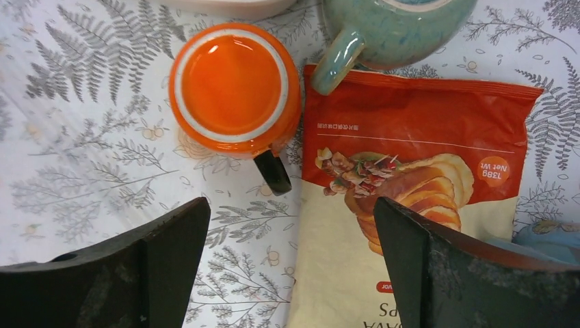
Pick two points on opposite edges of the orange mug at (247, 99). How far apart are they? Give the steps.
Real span ≈ 7.8 cm
Endpoints: (215, 151), (283, 45)
Span in pixels = √((283 − 215)² + (151 − 45)²) = 126 px
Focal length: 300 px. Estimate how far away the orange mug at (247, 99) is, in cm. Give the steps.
Depth = focal length × real span / span in pixels = 300 × 7.8 / 126 = 18.6 cm
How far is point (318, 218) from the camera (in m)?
0.24
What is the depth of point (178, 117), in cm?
18.3
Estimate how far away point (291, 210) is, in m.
0.27
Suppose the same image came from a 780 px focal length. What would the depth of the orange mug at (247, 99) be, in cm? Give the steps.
Depth = focal length × real span / span in pixels = 780 × 7.8 / 126 = 48.3 cm
